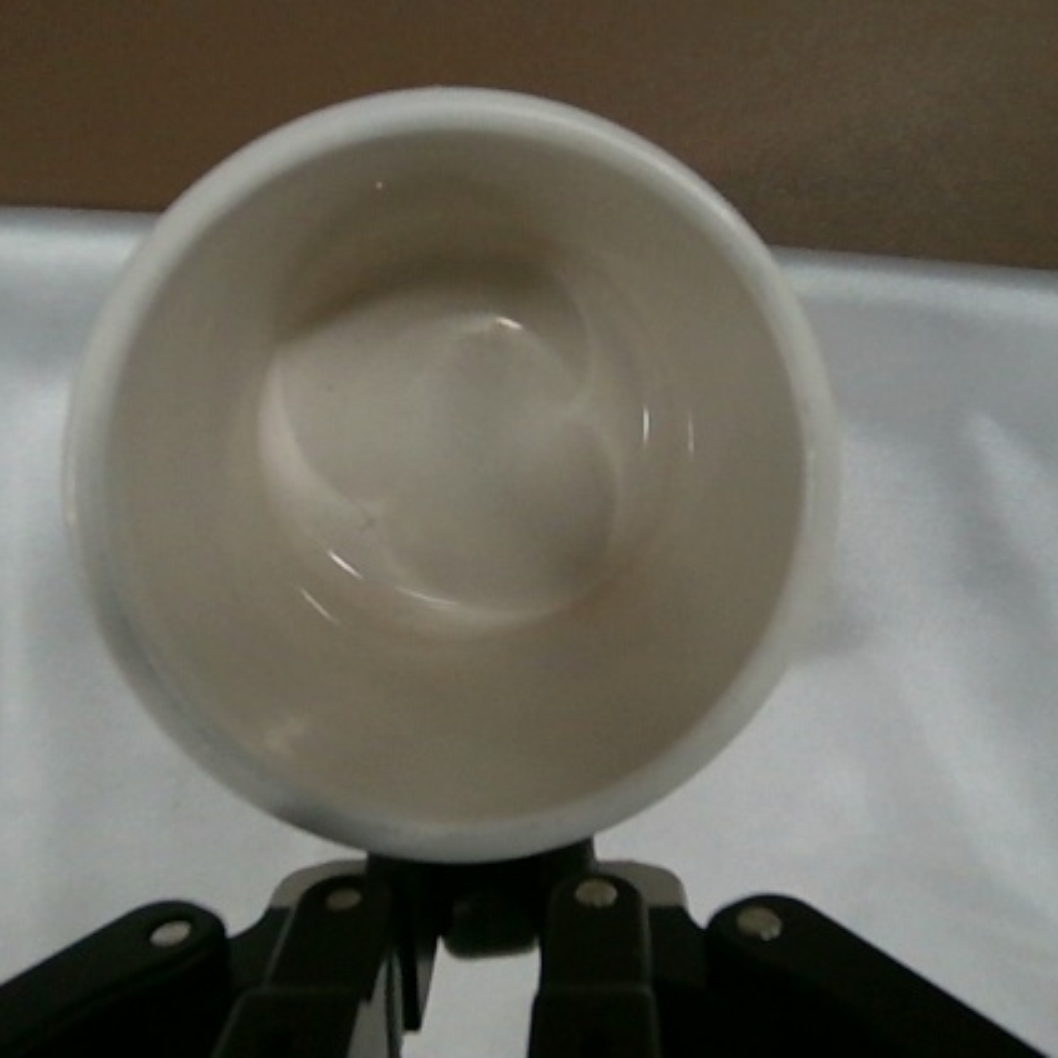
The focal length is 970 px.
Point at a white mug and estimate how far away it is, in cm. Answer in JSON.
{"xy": [455, 465], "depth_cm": 19.9}
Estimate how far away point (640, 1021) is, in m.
0.087
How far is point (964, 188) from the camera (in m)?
0.234
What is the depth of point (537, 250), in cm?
18.0
